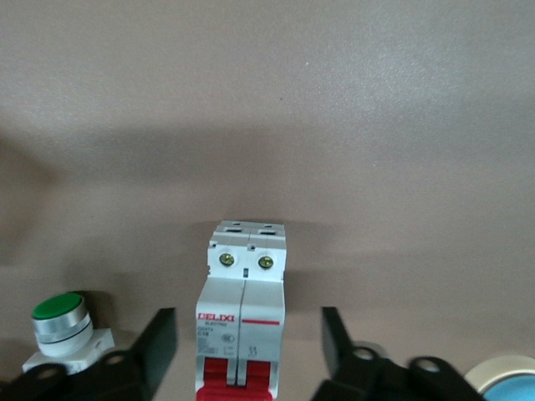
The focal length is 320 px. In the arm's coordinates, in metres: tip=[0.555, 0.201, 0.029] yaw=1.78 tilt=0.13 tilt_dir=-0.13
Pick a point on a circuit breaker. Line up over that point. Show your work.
Circuit breaker: pixel (245, 313)
Where the gripper would land: (248, 319)
Error right in the image ~ 0.001 m
Error up in the image ~ 0.020 m
Image right, in the arm's axes = (cos(yaw), sin(yaw)) = (cos(1.78), sin(1.78)) = (-0.208, 0.978)
Image up, in the arm's axes = (-sin(yaw), cos(yaw)) = (-0.978, -0.208)
Move = error right * image right + error up * image up = 0.001 * (-0.208, 0.978) + 0.020 * (-0.978, -0.208) = (-0.020, -0.003) m
Target = tip + move = (0.555, 0.201) + (-0.020, -0.003) = (0.535, 0.198) m
Distance to move = sqrt((-0.020)**2 + (-0.003)**2) = 0.02022 m
Lined up to begin with (within 0.02 m)? 0.02022 >= 0.02, so no
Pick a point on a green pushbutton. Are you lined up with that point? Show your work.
Green pushbutton: pixel (60, 322)
Where the gripper would land: (248, 319)
Error right in the image ~ -0.107 m
Error up in the image ~ -0.011 m
Image right, in the arm's axes = (cos(yaw), sin(yaw)) = (cos(1.78), sin(1.78)) = (-0.208, 0.978)
Image up, in the arm's axes = (-sin(yaw), cos(yaw)) = (-0.978, -0.208)
Move = error right * image right + error up * image up = -0.107 * (-0.208, 0.978) + (-0.011) * (-0.978, -0.208) = (0.033, -0.102) m
Target = tip + move = (0.555, 0.201) + (0.033, -0.102) = (0.588, 0.099) m
Distance to move = sqrt(0.033**2 + (-0.102)**2) = 0.107 m
Lined up (within 0.02 m)? 0.107 >= 0.02, so no
